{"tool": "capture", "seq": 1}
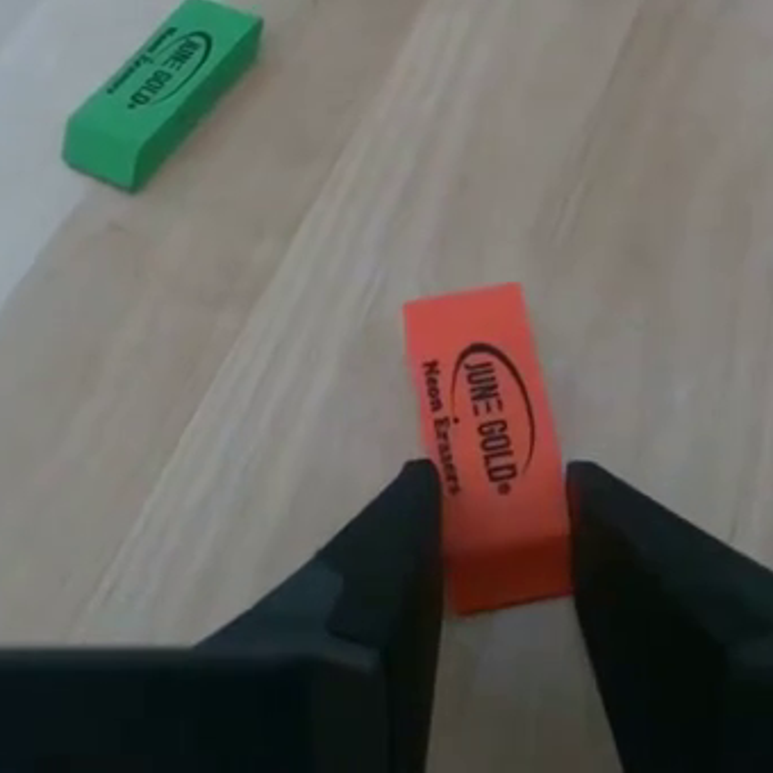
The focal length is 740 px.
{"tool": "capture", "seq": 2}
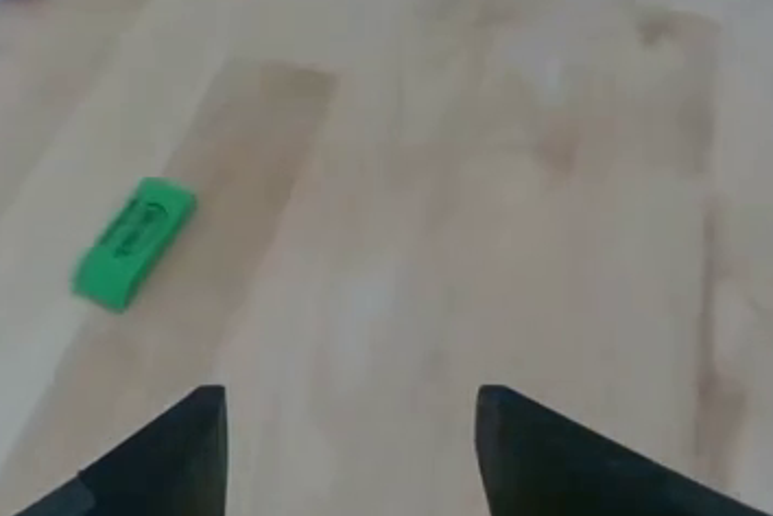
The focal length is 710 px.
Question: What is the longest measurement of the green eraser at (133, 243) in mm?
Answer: 50

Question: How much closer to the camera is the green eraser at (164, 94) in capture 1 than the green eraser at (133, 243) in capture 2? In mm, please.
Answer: 90

